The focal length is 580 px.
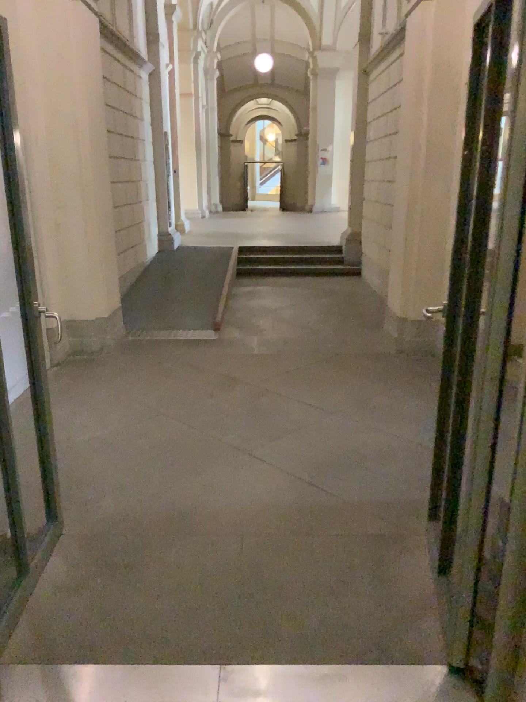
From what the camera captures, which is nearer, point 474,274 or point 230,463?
point 474,274

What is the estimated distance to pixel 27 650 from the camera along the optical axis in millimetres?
1987

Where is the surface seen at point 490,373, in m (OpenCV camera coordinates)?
(0.64, 0.08, 1.64)

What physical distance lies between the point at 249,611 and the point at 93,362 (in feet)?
10.3

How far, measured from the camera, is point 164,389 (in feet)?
14.2

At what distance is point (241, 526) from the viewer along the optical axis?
2695 mm

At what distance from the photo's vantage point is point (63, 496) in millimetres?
2914

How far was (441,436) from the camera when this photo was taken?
97.2 inches

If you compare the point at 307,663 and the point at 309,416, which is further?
the point at 309,416

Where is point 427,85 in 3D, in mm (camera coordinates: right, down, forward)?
(1418, -2211, 4977)

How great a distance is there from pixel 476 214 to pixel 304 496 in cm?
167

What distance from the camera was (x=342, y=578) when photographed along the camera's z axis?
2.35 metres

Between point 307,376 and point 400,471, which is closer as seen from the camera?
point 400,471

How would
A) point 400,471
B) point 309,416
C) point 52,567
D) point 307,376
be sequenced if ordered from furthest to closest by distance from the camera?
point 307,376, point 309,416, point 400,471, point 52,567

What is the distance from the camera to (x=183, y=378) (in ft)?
14.9

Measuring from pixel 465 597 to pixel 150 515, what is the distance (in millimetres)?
1491

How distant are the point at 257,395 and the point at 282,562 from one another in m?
1.88

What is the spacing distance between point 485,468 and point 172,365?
135 inches

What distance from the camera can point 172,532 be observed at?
265 centimetres

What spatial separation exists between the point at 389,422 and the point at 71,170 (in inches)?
132

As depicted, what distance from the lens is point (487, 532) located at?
1.83 meters

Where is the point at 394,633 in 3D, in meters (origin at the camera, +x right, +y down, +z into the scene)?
(0.47, 1.03, 2.06)

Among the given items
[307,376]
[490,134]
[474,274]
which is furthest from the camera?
[307,376]
